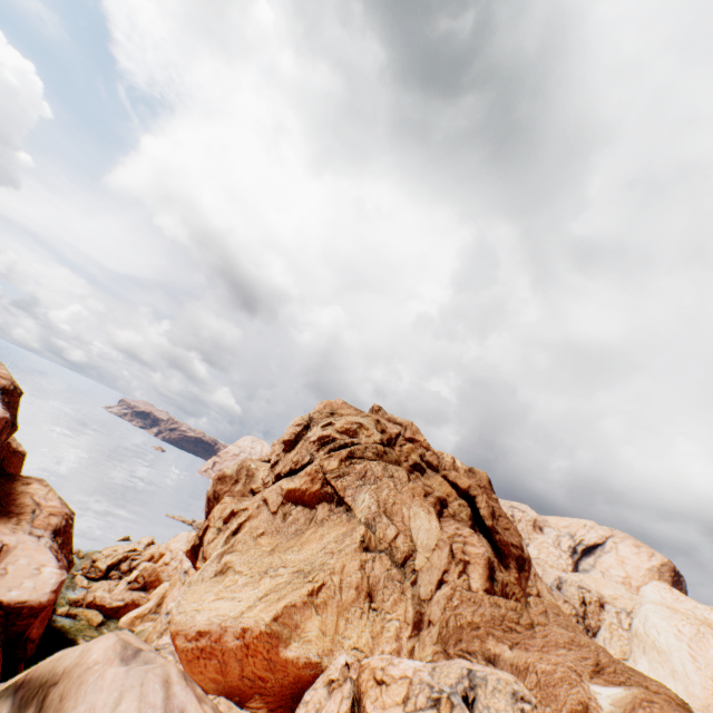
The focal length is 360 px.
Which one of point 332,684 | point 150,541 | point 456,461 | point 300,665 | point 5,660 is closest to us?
point 332,684

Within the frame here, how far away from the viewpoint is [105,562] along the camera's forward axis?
180 ft

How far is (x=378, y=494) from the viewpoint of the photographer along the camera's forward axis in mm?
32938

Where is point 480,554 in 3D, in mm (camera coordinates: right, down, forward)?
(11782, 18755, 33812)

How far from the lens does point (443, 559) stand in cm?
3119

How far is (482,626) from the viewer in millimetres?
25391

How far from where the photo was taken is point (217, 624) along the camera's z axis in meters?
23.9

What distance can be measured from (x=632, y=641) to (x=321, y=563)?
25509 millimetres

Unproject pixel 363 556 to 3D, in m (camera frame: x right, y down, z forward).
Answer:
(0.57, 15.81, 28.19)

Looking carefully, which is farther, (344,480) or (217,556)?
(344,480)

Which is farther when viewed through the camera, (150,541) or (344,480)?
(150,541)

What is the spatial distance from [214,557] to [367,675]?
14.6 m

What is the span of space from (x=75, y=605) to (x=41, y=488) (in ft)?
69.3

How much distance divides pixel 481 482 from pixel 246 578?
32781 millimetres

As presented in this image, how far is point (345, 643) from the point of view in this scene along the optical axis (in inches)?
947

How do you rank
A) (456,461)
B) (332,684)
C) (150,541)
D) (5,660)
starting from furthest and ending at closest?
(150,541) > (456,461) > (5,660) > (332,684)

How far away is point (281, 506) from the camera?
32.5 m

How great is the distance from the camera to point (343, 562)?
89.8ft

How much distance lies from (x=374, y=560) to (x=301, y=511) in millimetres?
7997

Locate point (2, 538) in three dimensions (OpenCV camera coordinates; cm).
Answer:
(-2828, 1456, 2850)

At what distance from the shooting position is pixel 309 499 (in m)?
32.8

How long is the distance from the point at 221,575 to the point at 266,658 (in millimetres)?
7126

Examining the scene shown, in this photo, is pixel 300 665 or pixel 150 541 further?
pixel 150 541
